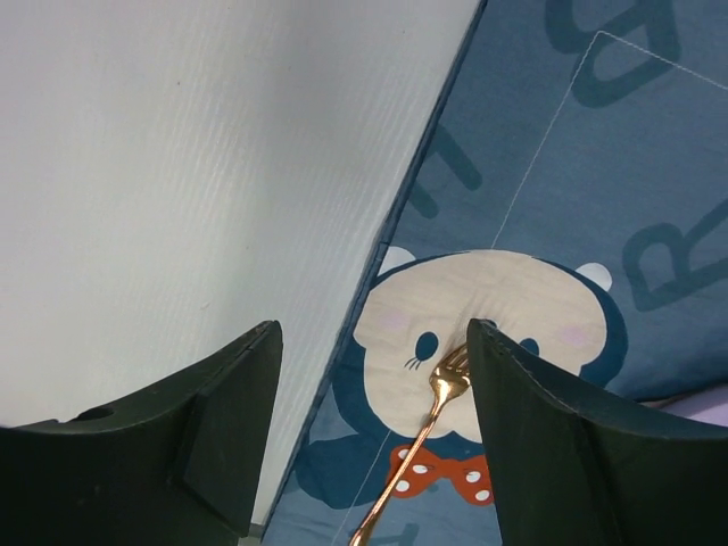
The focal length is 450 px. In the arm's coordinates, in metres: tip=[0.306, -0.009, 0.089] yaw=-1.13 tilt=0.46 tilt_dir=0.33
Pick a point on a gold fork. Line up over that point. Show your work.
Gold fork: at (448, 378)
Where the gripper would land: (366, 250)
Offset right in the image ≈ 0.045 m
Offset up in the image ≈ -0.078 m
Image right, in the arm's axes = (cos(yaw), sin(yaw)) = (cos(-1.13), sin(-1.13)) = (0.427, -0.904)
Image up, in the arm's axes = (-sin(yaw), cos(yaw)) = (0.904, 0.427)
Move = offset right * image right + offset up * image up = 0.045 * (0.427, -0.904) + (-0.078) * (0.904, 0.427) = (-0.051, -0.074) m
Target = tip + move = (0.306, -0.009) + (-0.051, -0.074) = (0.255, -0.083) m
Distance to move = sqrt((-0.051)^2 + (-0.074)^2) = 0.090 m
Lined up before moving (within 0.02 m)? 0.090 >= 0.02, so no
